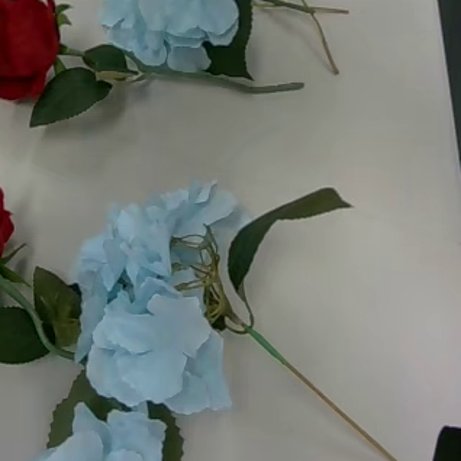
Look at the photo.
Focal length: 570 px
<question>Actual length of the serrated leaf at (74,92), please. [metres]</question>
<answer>0.056 metres</answer>
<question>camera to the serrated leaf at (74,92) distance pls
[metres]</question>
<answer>0.430 metres</answer>
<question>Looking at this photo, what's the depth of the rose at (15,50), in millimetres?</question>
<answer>404 millimetres</answer>
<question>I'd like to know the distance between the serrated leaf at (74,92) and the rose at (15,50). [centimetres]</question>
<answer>5.3 centimetres</answer>
